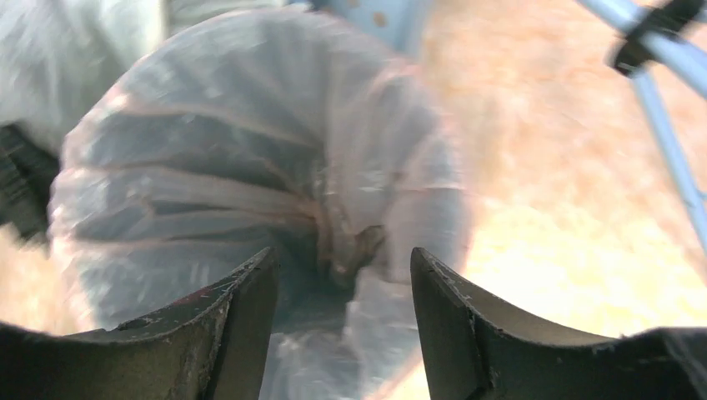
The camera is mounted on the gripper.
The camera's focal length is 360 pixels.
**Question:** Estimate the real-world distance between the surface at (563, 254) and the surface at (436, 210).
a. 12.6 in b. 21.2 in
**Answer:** a

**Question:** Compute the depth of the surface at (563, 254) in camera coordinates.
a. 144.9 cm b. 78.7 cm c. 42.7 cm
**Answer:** c

